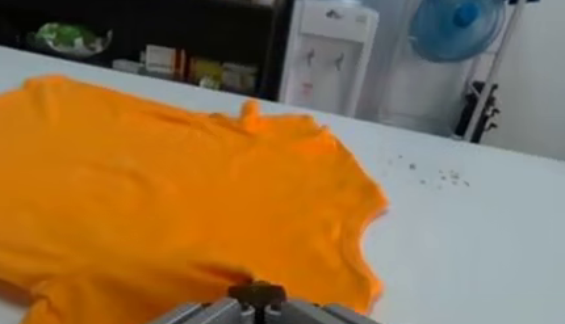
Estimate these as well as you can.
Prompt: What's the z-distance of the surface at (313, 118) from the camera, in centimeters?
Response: 71.7 cm

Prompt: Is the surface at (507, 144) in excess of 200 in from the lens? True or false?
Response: false

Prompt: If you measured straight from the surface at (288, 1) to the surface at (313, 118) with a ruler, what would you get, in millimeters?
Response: 1260 mm

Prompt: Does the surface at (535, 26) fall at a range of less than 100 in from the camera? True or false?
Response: true

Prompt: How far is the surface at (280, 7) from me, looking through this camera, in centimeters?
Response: 172.5 cm

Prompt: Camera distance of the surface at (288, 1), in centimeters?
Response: 183.4 cm

